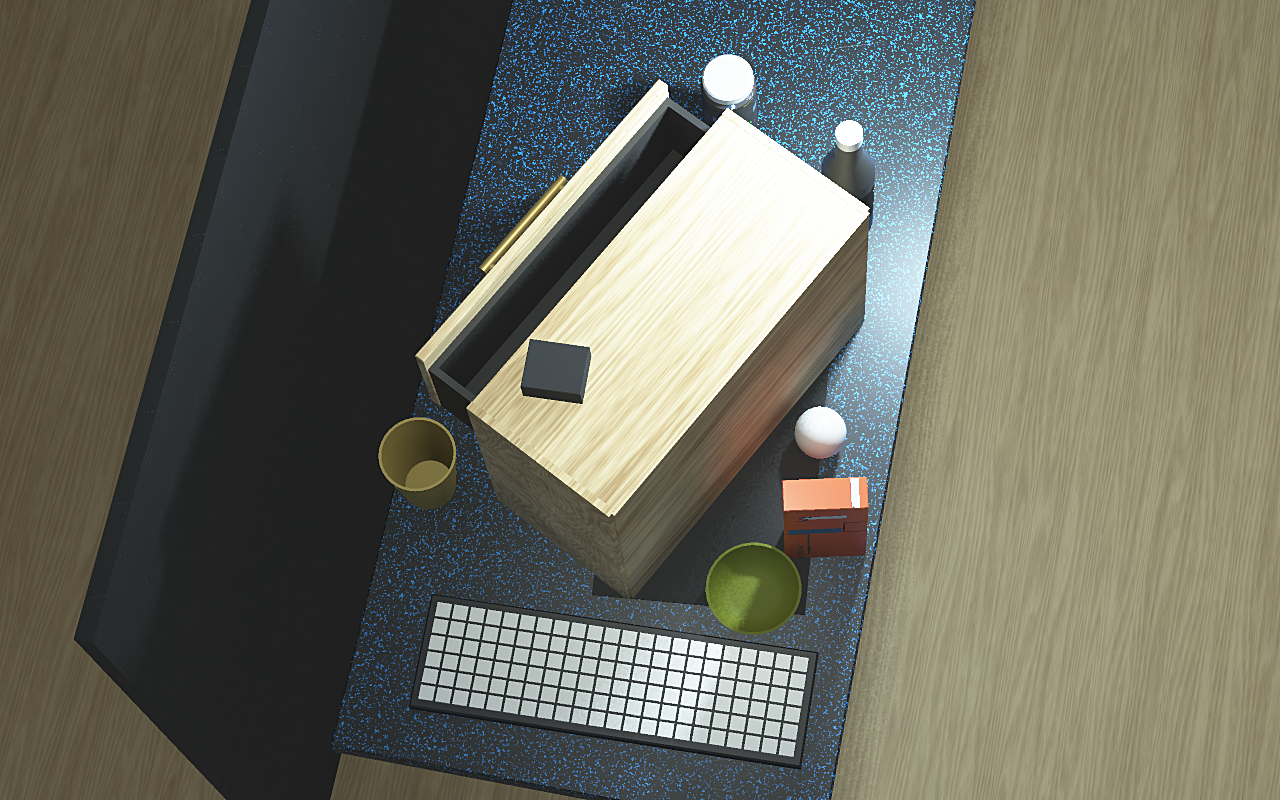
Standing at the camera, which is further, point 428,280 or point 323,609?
point 428,280

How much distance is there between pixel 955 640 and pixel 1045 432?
34.6cm

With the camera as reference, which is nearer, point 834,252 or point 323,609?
point 834,252

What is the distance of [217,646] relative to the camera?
3.22 meters

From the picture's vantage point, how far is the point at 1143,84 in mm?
4288

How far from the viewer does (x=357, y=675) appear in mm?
3079

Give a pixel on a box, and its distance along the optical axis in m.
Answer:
[825,517], 2.957 m

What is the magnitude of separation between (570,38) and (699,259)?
0.54 meters

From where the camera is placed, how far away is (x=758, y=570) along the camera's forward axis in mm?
3088

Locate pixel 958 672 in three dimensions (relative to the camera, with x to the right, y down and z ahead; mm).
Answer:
(456, 390, 3988)

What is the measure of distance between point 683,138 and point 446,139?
3.313 feet

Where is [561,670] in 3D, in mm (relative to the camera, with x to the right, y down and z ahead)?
(-86, 297, 3053)

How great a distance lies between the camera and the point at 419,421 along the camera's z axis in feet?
10.07

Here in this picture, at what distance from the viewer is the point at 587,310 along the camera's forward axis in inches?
113.52

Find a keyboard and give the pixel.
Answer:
[615, 681]

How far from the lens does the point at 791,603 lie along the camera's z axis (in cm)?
305.9

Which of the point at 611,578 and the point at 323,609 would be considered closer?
the point at 611,578

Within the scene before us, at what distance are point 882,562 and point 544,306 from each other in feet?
3.79

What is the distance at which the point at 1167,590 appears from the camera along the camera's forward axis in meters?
4.01
